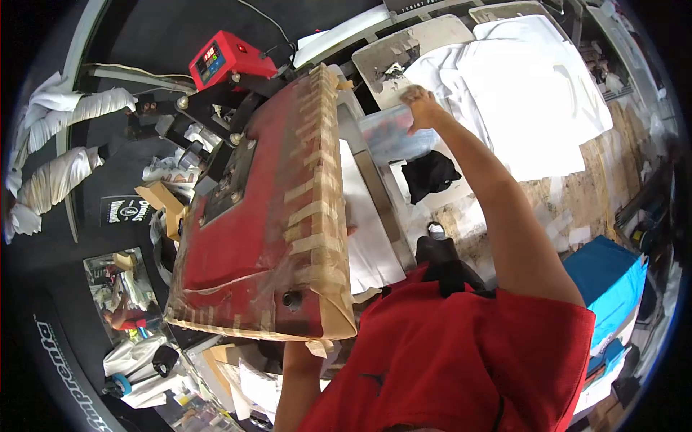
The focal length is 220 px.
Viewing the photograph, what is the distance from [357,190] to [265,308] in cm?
38.8

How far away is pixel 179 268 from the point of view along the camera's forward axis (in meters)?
0.32

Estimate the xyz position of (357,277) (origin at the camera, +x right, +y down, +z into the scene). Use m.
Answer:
(0.028, 0.171, 0.564)

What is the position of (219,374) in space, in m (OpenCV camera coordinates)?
(-1.087, 1.398, 1.285)

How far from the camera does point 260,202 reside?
245mm

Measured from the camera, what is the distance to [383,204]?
19.92 inches

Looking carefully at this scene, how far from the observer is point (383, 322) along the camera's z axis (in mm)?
368

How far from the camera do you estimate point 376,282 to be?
55.0cm

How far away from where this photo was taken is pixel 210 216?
315 mm

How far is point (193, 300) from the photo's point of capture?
0.25m

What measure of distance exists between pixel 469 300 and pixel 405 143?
1.479ft

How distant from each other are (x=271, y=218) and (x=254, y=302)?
0.09 meters

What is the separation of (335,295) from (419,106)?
0.48 m

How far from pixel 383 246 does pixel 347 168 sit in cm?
20.4

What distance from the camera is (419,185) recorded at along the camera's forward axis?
1.846ft

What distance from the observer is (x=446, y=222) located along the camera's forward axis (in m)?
1.28

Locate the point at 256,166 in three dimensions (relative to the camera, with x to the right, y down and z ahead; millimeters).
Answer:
(-129, -63, 294)

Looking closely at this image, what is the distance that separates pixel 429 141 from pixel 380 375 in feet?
1.82
